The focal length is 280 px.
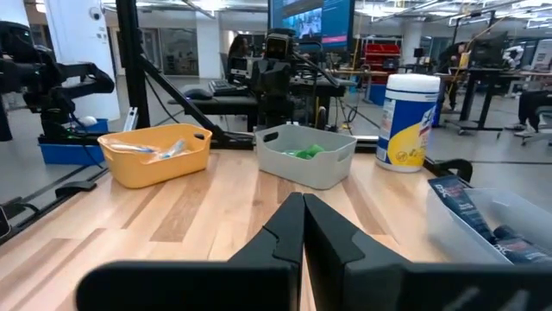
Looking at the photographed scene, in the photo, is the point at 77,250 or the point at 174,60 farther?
the point at 174,60

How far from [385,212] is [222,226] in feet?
0.886

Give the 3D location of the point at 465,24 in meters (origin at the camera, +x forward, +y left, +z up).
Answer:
(4.430, -3.034, 2.133)

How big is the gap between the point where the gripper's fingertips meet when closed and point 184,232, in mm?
338

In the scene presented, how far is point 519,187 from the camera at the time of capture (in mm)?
2399

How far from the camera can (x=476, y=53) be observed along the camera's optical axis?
3.591 metres

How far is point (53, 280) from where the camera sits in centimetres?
31.0

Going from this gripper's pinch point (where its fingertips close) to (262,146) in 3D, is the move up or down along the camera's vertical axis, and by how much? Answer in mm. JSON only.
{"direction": "up", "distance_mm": 42}

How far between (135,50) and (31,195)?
234.7 centimetres

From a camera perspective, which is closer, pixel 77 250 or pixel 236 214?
pixel 77 250

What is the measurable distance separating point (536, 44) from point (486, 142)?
1.858 m

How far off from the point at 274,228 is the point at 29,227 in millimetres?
492

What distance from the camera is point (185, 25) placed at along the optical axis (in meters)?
4.711

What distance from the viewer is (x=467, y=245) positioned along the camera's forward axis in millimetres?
326

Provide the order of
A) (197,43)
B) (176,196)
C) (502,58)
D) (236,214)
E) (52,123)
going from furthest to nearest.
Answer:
(197,43) > (502,58) > (52,123) > (176,196) > (236,214)

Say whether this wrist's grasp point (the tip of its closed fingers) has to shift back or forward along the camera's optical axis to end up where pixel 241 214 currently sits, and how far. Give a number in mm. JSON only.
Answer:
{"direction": "forward", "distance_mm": 345}

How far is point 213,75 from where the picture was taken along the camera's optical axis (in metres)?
4.990

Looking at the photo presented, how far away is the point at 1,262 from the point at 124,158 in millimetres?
210

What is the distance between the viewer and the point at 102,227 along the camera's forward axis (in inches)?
15.96

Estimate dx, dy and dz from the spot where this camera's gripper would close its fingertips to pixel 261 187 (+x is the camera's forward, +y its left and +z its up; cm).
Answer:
(44.4, 4.0, -4.0)

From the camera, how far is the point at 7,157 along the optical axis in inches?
116.12

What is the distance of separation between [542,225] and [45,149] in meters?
3.709

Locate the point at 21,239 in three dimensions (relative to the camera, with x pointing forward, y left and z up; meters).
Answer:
(0.375, 0.347, -0.111)

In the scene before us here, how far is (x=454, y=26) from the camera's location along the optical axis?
14.723 ft

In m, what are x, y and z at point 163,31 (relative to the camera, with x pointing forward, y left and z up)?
(4.688, 1.917, 2.131)

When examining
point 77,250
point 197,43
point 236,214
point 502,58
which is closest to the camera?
point 77,250

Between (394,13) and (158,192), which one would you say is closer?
(158,192)
